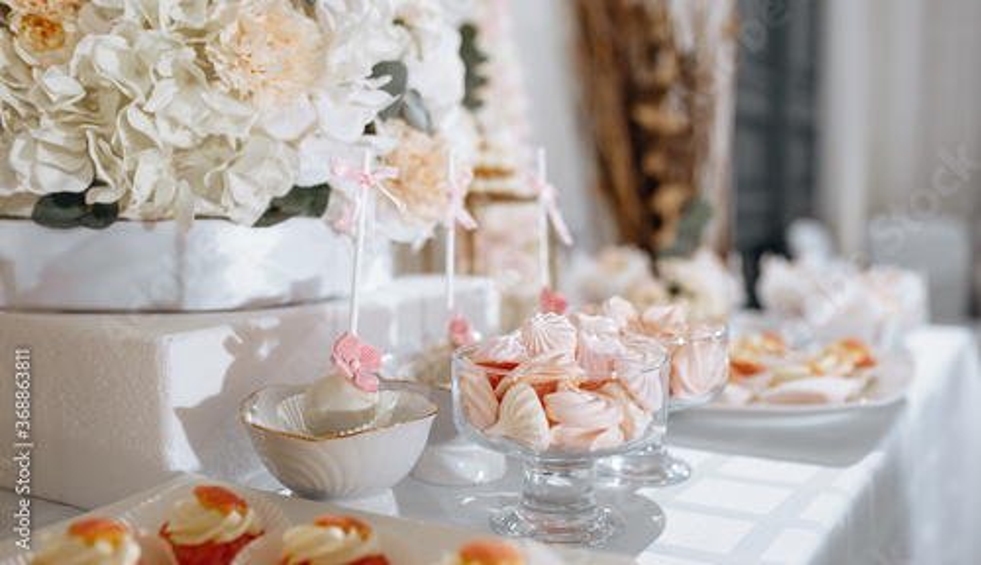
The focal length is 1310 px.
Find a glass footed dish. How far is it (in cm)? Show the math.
Pixel: (562, 434)
Endpoints: (487, 448), (666, 389)
Span in pixels = sqrt((666 - 487)^2 + (448 - 389)^2) = 188 px
Actual span ≈ 9.9 cm
Distance = focal length * actual span / span in pixels = 1310 * 9.9 / 188 = 69.0 cm
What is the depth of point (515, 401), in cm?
67.8
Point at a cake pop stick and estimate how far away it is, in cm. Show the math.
Pixel: (544, 234)
Endpoints: (542, 148), (556, 312)
Span in pixels = sqrt((556 - 542)^2 + (312 - 148)^2) = 165 px
Actual span ≈ 11.0 cm
Distance = focal length * actual span / span in pixels = 1310 * 11.0 / 165 = 87.3 cm
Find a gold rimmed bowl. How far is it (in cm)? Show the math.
Pixel: (338, 452)
Endpoints: (252, 442), (420, 450)
Span in pixels = sqrt((420 - 252)^2 + (450 - 442)^2) = 168 px
Actual span ≈ 9.1 cm
Distance = focal length * actual span / span in pixels = 1310 * 9.1 / 168 = 71.0 cm
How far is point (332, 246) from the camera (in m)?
0.835
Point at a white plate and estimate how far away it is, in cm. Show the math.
Pixel: (868, 397)
Endpoints: (689, 410), (913, 375)
Span in pixels = sqrt((913 - 689)^2 + (410 - 375)^2) = 227 px
Actual span ≈ 16.3 cm
Distance = focal length * actual span / span in pixels = 1310 * 16.3 / 227 = 94.1 cm
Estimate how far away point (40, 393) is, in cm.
77.2
